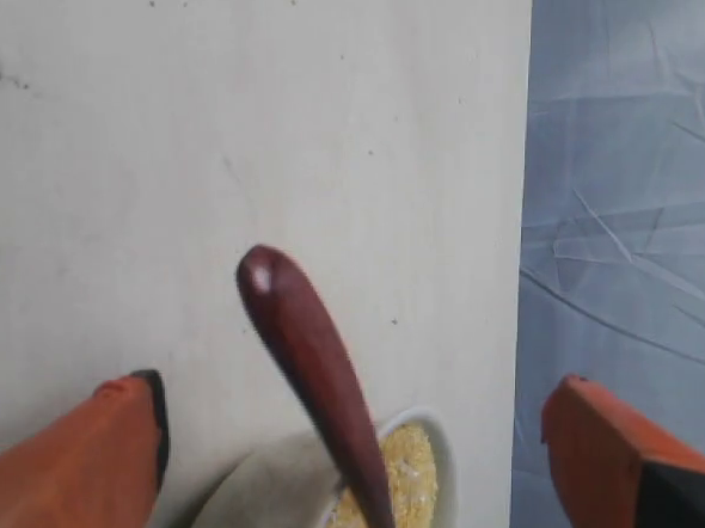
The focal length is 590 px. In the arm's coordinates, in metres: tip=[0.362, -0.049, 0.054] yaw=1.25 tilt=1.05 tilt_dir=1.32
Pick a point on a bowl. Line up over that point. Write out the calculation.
Bowl: pixel (262, 522)
Where the gripper would land: (360, 412)
Error right in the image ≈ -0.005 m
Error up in the image ≈ -0.032 m
Image right, in the arm's axes = (cos(yaw), sin(yaw)) = (cos(1.25), sin(1.25)) = (0.315, 0.949)
Image up, in the arm's axes = (-sin(yaw), cos(yaw)) = (-0.949, 0.315)
Move = error right × image right + error up × image up = -0.005 × (0.315, 0.949) + (-0.032) × (-0.949, 0.315) = (0.029, -0.015) m
New position = tip + move = (0.362, -0.049) + (0.029, -0.015) = (0.391, -0.064) m
Length of the move = √(0.029² + (-0.015)²) = 0.033 m
Lined up before the move (within 0.02 m)? 0.033 ≥ 0.02, so no
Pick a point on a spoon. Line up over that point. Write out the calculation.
Spoon: pixel (289, 314)
Where the gripper would land: (360, 412)
Error right in the image ≈ -0.015 m
Error up in the image ≈ 0.026 m
Image right, in the arm's axes = (cos(yaw), sin(yaw)) = (cos(1.25), sin(1.25)) = (0.315, 0.949)
Image up, in the arm's axes = (-sin(yaw), cos(yaw)) = (-0.949, 0.315)
Move = error right × image right + error up × image up = -0.015 × (0.315, 0.949) + 0.026 × (-0.949, 0.315) = (-0.029, -0.006) m
New position = tip + move = (0.362, -0.049) + (-0.029, -0.006) = (0.333, -0.055) m
Length of the move = √((-0.029)² + (-0.006)²) = 0.030 m
Lined up before the move (within 0.02 m)? 0.030 ≥ 0.02, so no
